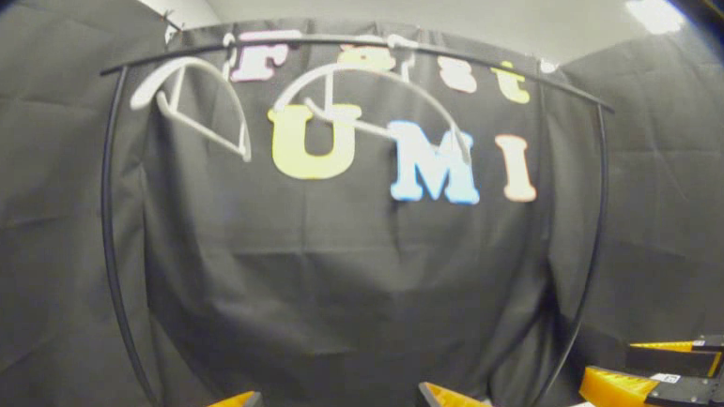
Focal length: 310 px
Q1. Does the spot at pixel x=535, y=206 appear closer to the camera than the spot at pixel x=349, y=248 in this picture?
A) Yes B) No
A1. B)

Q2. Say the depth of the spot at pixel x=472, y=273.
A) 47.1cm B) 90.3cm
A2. B)

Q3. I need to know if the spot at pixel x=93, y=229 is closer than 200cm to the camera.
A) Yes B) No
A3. A)

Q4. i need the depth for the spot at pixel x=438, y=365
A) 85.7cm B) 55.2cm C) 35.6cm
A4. A)

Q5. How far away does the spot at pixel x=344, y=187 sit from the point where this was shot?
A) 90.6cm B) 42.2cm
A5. A)

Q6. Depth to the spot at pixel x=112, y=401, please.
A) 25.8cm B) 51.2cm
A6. B)

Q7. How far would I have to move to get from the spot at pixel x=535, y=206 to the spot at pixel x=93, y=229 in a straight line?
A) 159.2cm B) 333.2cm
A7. A)

